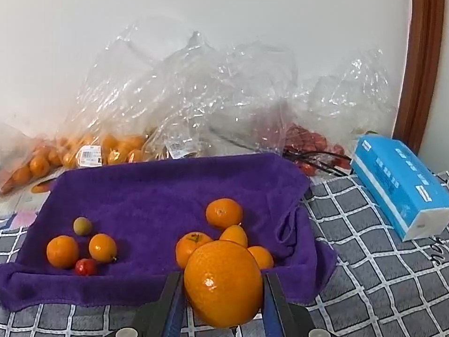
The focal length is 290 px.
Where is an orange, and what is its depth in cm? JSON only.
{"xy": [221, 274], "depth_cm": 10.4}
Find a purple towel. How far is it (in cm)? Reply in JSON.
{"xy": [146, 206], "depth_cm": 38.0}
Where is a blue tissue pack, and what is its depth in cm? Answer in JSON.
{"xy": [409, 194], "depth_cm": 29.0}
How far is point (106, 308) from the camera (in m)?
0.265
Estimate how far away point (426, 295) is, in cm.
24.6
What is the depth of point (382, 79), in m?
0.410
